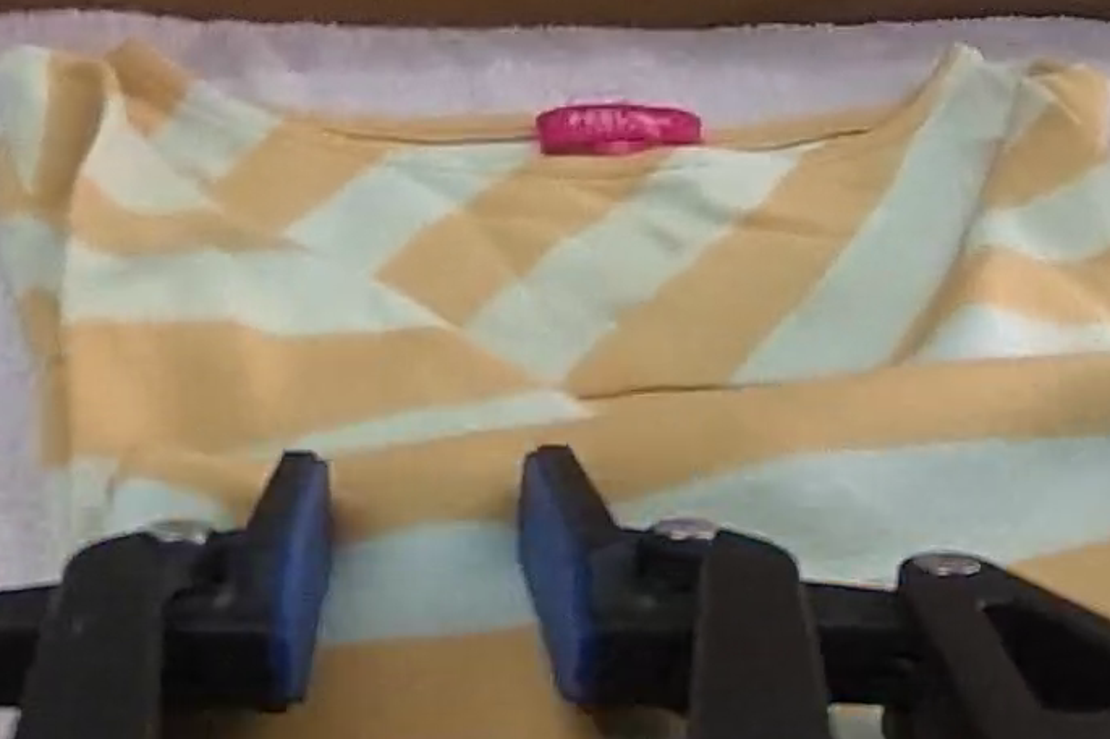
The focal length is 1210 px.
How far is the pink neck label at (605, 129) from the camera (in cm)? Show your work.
True size ≈ 4.2 cm
Opposite edges: (534, 129), (703, 129)
Apparent size = 703 - 534 = 169 px
Distance from the camera = focal length * true size / apparent size = 1210 * 4.2 / 169 = 30.1 cm
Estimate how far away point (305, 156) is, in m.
0.28
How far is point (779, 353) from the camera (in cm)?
22.6
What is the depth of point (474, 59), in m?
0.33
